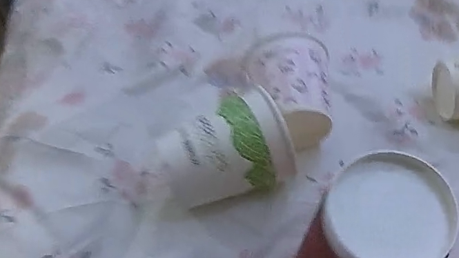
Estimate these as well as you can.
- object length the green-print cup at (239, 149): 8.3 cm
- the green-print cup at (239, 149) width: 5.8 cm
- more remote of the pink-patterned cup at (289, 65) and the green-print cup at (239, 149): the pink-patterned cup
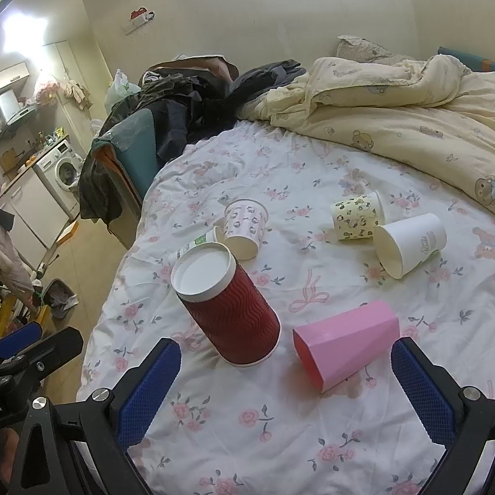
- the red ribbed paper cup at (218, 293) width: 6.3 cm
- more remote of the pink-print cup at (246, 216) and the red ribbed paper cup at (218, 293): the pink-print cup
